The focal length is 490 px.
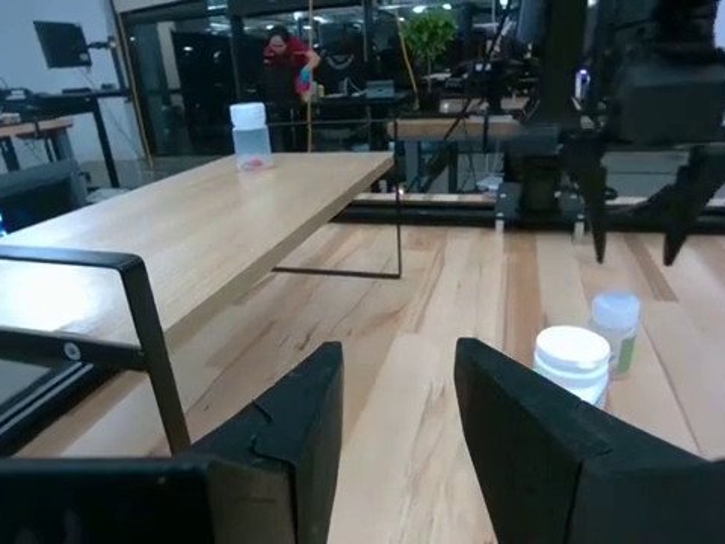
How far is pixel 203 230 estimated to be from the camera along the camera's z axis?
0.992 feet

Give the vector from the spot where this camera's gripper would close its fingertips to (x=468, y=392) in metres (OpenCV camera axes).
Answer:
(0.013, 0.003, -0.015)

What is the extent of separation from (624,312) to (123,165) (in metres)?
3.544

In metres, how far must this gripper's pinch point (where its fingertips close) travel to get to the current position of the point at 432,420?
0.262

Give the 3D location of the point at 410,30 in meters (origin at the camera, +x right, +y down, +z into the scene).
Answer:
(0.229, -1.172, 2.387)

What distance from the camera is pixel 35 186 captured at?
6.439 feet

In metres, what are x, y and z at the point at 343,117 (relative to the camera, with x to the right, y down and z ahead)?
(-0.109, -0.875, 2.775)

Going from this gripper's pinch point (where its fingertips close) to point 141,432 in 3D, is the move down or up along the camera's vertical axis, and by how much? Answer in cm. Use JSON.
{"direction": "down", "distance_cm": 9.8}

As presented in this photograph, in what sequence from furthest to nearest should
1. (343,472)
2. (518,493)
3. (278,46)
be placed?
(278,46) → (343,472) → (518,493)

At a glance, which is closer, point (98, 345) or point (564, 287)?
point (98, 345)

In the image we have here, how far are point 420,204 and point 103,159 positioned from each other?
9.929 ft

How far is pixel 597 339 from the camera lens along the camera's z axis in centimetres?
28.7

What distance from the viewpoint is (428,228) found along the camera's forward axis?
0.769 m

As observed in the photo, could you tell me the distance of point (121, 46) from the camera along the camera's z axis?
10.888 feet

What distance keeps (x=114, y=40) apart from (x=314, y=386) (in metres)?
4.010

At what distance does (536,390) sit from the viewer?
0.259 ft

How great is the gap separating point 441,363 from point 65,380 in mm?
317

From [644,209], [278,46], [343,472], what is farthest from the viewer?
[278,46]

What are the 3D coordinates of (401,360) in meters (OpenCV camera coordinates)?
(0.033, 0.077, 0.428)

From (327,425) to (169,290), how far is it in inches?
6.53

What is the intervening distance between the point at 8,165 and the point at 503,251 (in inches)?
118.62

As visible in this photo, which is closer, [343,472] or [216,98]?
[343,472]

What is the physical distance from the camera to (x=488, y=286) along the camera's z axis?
0.559m

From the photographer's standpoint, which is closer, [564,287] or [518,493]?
[518,493]

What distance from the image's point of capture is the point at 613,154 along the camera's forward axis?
0.332 m

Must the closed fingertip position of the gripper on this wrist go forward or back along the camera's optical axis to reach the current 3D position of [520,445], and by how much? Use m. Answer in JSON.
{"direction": "back", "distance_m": 0.036}

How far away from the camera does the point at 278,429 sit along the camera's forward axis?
0.213 ft
